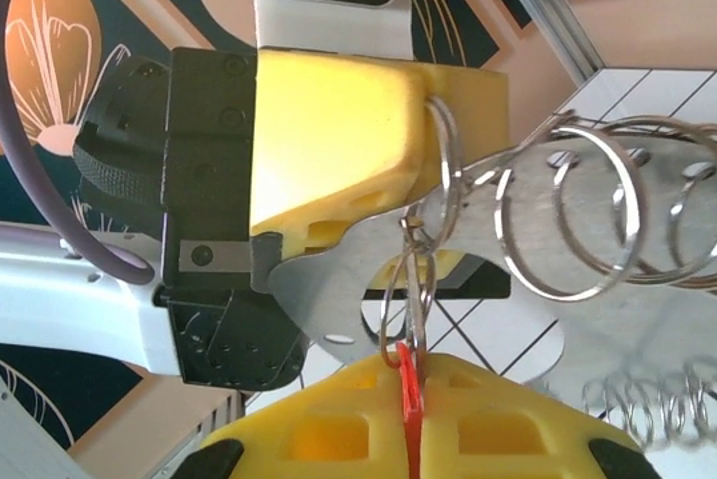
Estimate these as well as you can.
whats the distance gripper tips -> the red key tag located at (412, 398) 19 millimeters.
